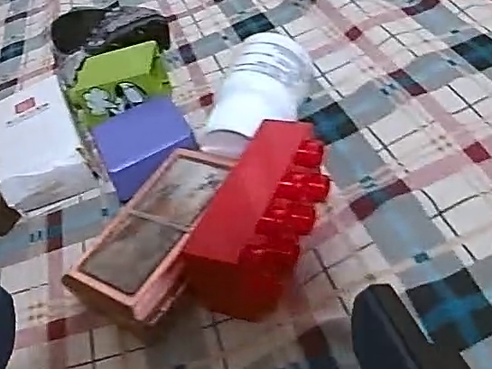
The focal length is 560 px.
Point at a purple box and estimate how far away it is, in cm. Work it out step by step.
Position in the image: (143, 141)
Edge pixels: (104, 167), (188, 125)
Span in the image = sqrt((188 - 104)**2 + (167 - 125)**2) = 94 px
True span ~ 3.9 cm
Depth = focal length * true span / span in the image = 560 * 3.9 / 94 = 23.2 cm
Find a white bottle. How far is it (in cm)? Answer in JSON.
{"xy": [256, 82], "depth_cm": 21.4}
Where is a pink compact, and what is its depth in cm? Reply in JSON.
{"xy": [153, 240], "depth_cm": 18.6}
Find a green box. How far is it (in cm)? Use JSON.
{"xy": [121, 78], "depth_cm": 25.5}
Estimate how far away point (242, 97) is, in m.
0.211
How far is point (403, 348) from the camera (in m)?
0.084
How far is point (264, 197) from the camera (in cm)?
16.8
